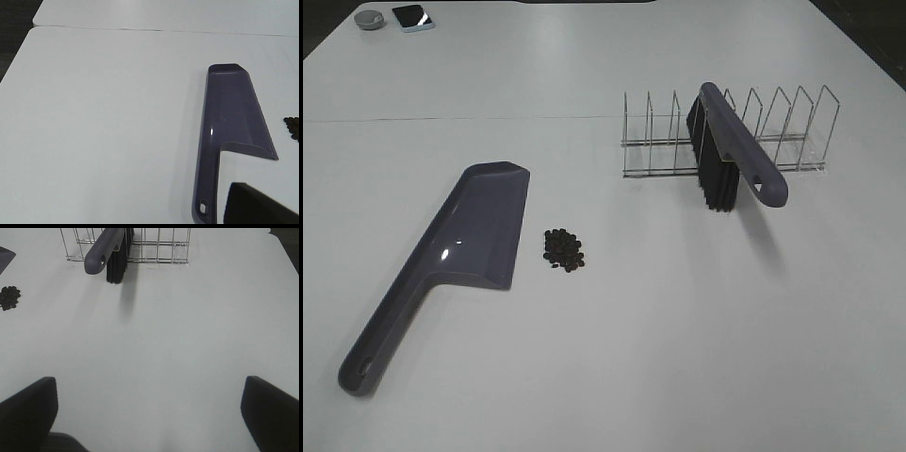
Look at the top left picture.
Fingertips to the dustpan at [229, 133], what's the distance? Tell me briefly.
38.3cm from the fingertips.
